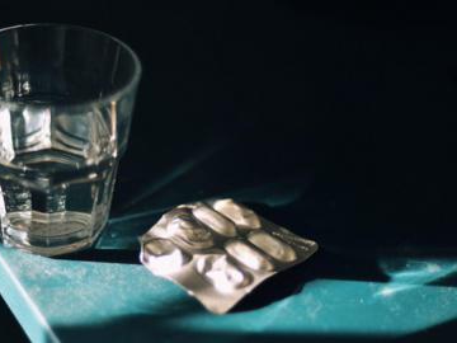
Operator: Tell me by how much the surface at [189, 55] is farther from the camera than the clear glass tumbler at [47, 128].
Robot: Around 0.132 meters deeper.
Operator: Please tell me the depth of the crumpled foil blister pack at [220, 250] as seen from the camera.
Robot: 0.675 meters, roughly.
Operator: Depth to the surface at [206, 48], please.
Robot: The surface at [206, 48] sits about 0.839 meters away.
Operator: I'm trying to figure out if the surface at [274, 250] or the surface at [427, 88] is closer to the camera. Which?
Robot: Pretty sure it's the surface at [274, 250].
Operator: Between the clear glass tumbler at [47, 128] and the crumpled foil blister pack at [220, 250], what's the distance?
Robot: They're about 0.097 meters apart.
